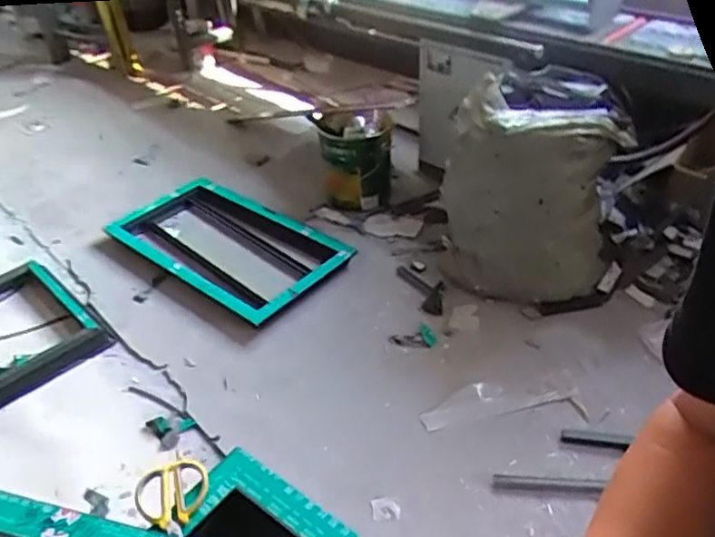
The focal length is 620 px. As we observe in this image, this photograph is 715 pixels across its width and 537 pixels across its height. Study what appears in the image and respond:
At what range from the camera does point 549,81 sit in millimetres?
1783

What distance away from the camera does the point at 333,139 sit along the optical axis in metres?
2.155

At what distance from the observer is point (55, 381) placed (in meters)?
1.890

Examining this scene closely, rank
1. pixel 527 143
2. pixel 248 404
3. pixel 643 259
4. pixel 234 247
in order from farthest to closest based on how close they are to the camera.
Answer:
1. pixel 234 247
2. pixel 643 259
3. pixel 248 404
4. pixel 527 143

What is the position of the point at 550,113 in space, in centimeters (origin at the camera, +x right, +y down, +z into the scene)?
(50.0, -40.1, 160.0)

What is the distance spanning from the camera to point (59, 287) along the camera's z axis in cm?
221.2

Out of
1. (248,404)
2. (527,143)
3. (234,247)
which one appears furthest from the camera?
(234,247)

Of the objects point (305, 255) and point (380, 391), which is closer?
point (380, 391)

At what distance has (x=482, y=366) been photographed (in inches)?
71.77

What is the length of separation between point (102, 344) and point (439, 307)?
1107 mm

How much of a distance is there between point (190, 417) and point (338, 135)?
1084 mm

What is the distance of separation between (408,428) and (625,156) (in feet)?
4.450

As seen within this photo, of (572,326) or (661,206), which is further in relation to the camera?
(661,206)

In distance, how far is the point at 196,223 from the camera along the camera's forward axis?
2.368 metres

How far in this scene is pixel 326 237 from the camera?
88.55 inches

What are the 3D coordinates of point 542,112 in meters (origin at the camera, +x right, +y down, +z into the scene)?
(0.481, -0.408, 1.608)

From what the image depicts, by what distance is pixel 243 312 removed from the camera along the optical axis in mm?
1989

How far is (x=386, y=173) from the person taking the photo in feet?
7.713

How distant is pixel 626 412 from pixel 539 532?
43.3 centimetres

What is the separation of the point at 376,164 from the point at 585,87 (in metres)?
0.767

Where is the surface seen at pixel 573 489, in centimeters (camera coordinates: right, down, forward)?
(52.2, 53.3, 148.9)

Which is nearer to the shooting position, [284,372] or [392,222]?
[284,372]

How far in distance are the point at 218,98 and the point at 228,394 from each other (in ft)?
4.758
